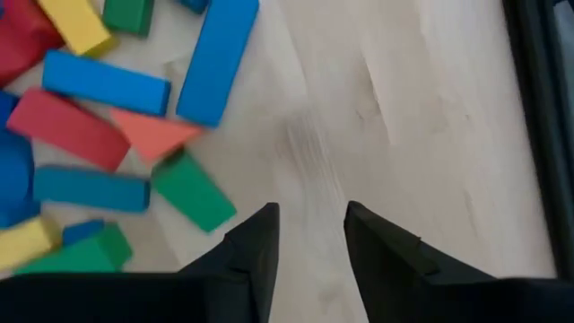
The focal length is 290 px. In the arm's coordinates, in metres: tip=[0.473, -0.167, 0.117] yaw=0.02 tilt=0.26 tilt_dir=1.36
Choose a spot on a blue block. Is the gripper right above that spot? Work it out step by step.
Blue block: pixel (82, 77)
Spot straight below the gripper: (294, 171)
Error right in the image ≈ -0.138 m
Error up in the image ≈ 0.065 m
Image right, in the arm's axes = (cos(yaw), sin(yaw)) = (cos(0.02), sin(0.02)) = (1.000, 0.020)
Image up, in the arm's axes = (-sin(yaw), cos(yaw)) = (-0.020, 1.000)
Move = error right * image right + error up * image up = -0.138 * (1.000, 0.020) + 0.065 * (-0.020, 1.000) = (-0.139, 0.062) m
Target = tip + move = (0.473, -0.167) + (-0.139, 0.062) = (0.334, -0.105) m
Length of the move = sqrt((-0.139)^2 + 0.062^2) = 0.152 m
Lined up (within 0.02 m)? 0.152 >= 0.02, so no
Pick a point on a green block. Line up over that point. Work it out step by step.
Green block: pixel (182, 183)
Spot straight below the gripper: (294, 171)
Error right in the image ≈ -0.077 m
Error up in the image ≈ -0.005 m
Image right, in the arm's axes = (cos(yaw), sin(yaw)) = (cos(0.02), sin(0.02)) = (1.000, 0.020)
Image up, in the arm's axes = (-sin(yaw), cos(yaw)) = (-0.020, 1.000)
Move = error right * image right + error up * image up = -0.077 * (1.000, 0.020) + (-0.005) * (-0.020, 1.000) = (-0.077, -0.007) m
Target = tip + move = (0.473, -0.167) + (-0.077, -0.007) = (0.396, -0.174) m
Length of the move = sqrt((-0.077)^2 + (-0.007)^2) = 0.077 m
Lined up before the move (within 0.02 m)? 0.077 >= 0.02, so no
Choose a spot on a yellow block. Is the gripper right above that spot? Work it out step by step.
Yellow block: pixel (91, 40)
Spot straight below the gripper: (294, 171)
Error right in the image ≈ -0.131 m
Error up in the image ≈ 0.088 m
Image right, in the arm's axes = (cos(yaw), sin(yaw)) = (cos(0.02), sin(0.02)) = (1.000, 0.020)
Image up, in the arm's axes = (-sin(yaw), cos(yaw)) = (-0.020, 1.000)
Move = error right * image right + error up * image up = -0.131 * (1.000, 0.020) + 0.088 * (-0.020, 1.000) = (-0.133, 0.085) m
Target = tip + move = (0.473, -0.167) + (-0.133, 0.085) = (0.340, -0.082) m
Length of the move = sqrt((-0.133)^2 + 0.085^2) = 0.158 m
Lined up (within 0.02 m)? 0.158 >= 0.02, so no
